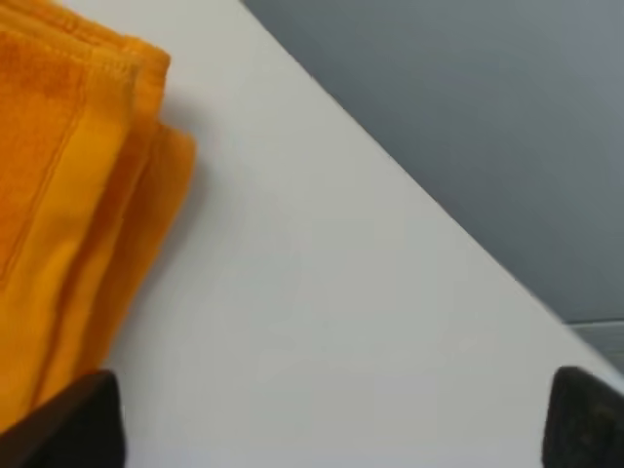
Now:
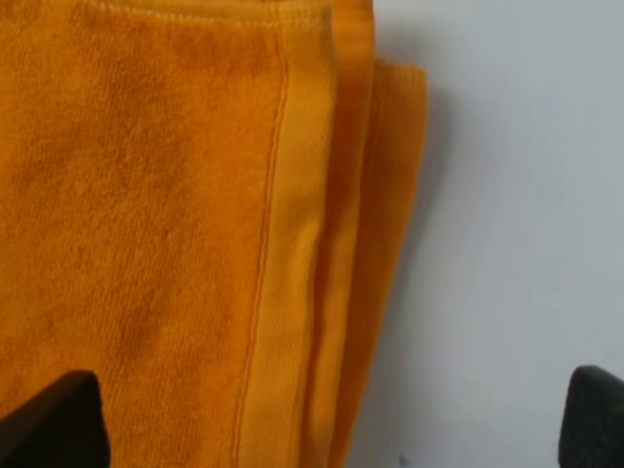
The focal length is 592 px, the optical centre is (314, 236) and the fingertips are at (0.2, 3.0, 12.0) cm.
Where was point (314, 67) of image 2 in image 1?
[111, 111]
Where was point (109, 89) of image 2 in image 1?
out of view
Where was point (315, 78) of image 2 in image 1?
[109, 121]
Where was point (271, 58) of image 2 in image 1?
[70, 88]
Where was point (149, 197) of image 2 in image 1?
out of view
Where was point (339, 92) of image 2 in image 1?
[127, 139]
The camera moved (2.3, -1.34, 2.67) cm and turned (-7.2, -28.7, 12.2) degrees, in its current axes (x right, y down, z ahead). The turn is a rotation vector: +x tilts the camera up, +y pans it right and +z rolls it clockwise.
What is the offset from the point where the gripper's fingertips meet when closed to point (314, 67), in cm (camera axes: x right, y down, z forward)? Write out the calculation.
Match in image 1: (111, 111)
Lens distortion: small
Without the rotation = (111, 111) rotated by (7.2, 28.7, -12.2) degrees = (383, 52)
Shift in x = 383 − 314 = 69 px
Pixels from centre = 383 − 314 = 69 px
Depth = (focal length × move right − pixels from centre × move ahead) ÷ shift = (592 × 2.3 − 69 × 2.67) ÷ 69 = (1361.6 − 184.23) ÷ 69 = 1177.37 ÷ 69 = 17.1 cm
Right of the camera = (x − centre x) × depth ÷ focal length = (314 − 314) × 17.1 ÷ 592 = 0.0 cm
Down from the camera = (y − centre y) × depth ÷ focal length = (67 − 236) × 17.1 ÷ 592 = -4.9 cm
Offset = (right, down, depth) − fingertips = (0.0, -4.9, 17.1) − (0.2, 3.0, 12.0) = (-0.2, -7.9, 5.1) cm
Would the fingertips close on that exact spot? no
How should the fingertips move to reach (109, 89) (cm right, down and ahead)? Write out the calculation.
Match in image 1: out of view, so can't triangulate
Depth by eye ≈ 18.9 cm
Right of the camera = (x − centre x) × depth ÷ focal length = (109 − 314) × 18.9 ÷ 592 = -6.5 cm
Down from the camera = (y − centre y) × depth ÷ focal length = (89 − 236) × 18.9 ÷ 592 = -4.7 cm
Offset = (right, down, depth) − fingertips = (-6.5, -4.7, 18.9) − (0.2, 3.0, 12.0) = (-6.7, -7.7, 6.9) cm
Would the fingertips close on that exact spot? no
